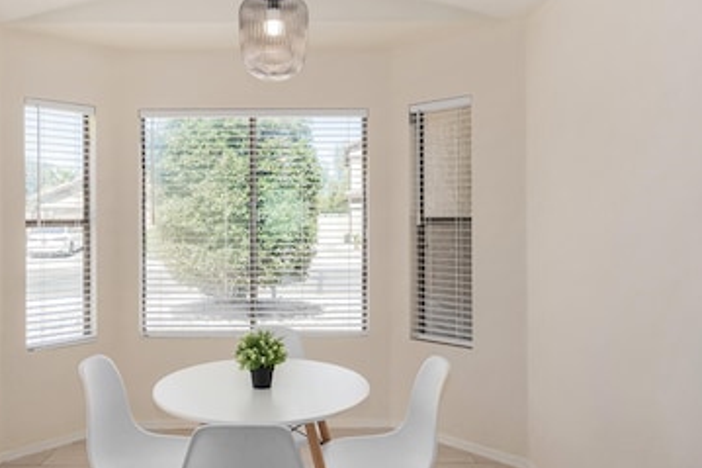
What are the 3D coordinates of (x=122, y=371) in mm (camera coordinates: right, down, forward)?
(-1498, 893, 4137)

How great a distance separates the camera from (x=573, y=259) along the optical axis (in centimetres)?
318

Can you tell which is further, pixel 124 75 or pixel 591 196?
pixel 124 75

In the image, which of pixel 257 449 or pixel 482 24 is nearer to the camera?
pixel 257 449

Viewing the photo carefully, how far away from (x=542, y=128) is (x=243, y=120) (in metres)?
1.85

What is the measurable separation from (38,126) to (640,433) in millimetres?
3472

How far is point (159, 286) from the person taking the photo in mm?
4183

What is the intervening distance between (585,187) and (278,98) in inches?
78.6

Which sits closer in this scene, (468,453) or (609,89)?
(609,89)

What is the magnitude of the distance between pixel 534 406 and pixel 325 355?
133cm

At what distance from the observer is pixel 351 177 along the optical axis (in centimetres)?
428

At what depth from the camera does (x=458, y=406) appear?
3.98 meters

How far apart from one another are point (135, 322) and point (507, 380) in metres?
2.32

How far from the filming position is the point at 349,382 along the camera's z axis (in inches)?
104

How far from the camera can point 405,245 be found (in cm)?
419

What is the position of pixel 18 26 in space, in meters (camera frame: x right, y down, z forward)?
(-1.89, -1.18, 3.48)

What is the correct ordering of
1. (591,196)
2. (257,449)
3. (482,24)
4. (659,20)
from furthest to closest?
(482,24)
(591,196)
(659,20)
(257,449)

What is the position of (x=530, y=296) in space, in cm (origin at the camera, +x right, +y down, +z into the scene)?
(97, 34, 365)

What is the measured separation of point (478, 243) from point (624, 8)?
1579 mm

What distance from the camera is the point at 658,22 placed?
8.08ft

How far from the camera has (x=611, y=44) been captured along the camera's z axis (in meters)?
2.80

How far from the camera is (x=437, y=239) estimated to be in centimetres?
412

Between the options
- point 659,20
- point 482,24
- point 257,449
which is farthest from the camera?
point 482,24
